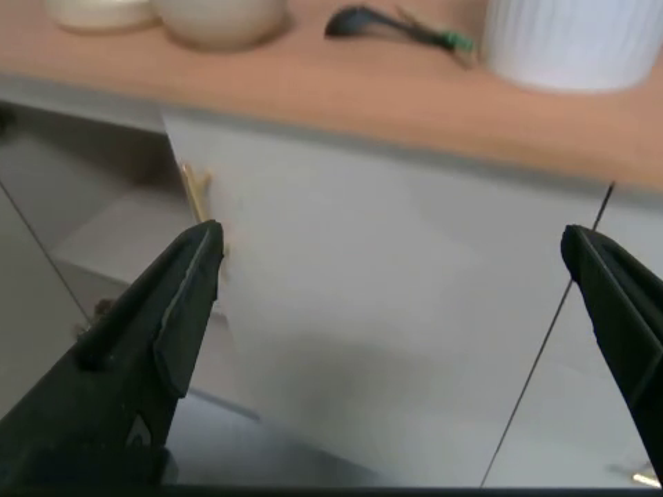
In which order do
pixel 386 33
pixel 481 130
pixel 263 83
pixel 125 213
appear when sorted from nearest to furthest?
pixel 481 130, pixel 263 83, pixel 386 33, pixel 125 213

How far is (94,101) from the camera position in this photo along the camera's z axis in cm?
47.4

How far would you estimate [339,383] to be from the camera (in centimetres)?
65.3

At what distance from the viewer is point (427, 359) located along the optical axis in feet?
1.723

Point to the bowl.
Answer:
(223, 17)

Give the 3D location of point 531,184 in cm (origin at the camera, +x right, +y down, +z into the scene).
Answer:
(14.9, -4.8, 32.2)

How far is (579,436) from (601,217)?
1.047 ft

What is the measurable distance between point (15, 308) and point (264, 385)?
431 mm

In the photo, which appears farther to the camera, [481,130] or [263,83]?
[263,83]

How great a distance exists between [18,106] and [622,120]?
0.789 meters

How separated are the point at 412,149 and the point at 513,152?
0.079 m

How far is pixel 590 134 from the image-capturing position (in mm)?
298

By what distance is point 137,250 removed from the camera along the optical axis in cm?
79.6

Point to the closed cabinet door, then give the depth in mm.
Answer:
(379, 276), 464 mm

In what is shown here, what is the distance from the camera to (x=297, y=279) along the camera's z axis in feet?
1.733

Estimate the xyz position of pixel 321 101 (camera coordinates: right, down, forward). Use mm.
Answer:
(-7, -115, 351)

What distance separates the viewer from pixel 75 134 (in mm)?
788

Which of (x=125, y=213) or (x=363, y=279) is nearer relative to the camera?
(x=363, y=279)

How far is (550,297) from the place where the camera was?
386 millimetres
